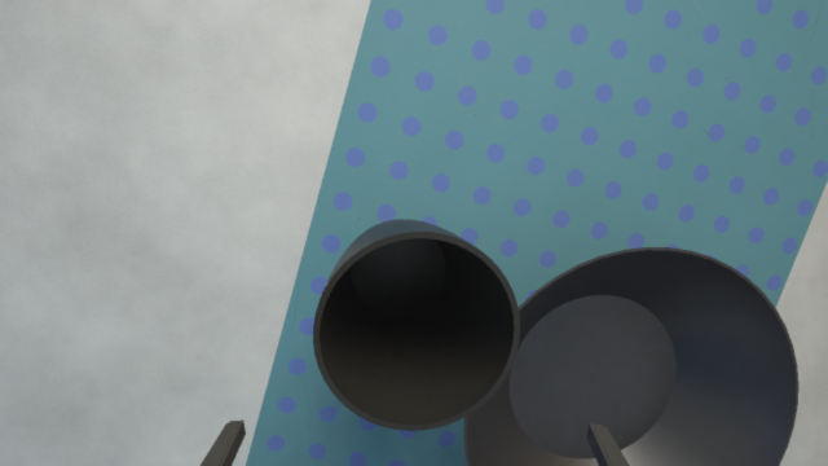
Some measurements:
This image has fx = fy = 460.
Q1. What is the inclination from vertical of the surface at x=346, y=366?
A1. ~2°

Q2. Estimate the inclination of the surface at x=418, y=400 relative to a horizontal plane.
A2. ~88°

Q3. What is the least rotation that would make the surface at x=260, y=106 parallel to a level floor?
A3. ~0°

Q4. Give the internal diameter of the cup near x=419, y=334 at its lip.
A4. ~0.065 m

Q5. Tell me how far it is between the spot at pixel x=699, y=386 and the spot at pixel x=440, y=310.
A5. ~0.156 m

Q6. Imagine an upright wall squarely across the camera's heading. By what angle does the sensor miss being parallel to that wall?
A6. ~79°

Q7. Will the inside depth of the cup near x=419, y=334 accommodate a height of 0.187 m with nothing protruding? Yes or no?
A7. No

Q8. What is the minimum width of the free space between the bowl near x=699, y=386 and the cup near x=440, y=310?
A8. ~0.011 m

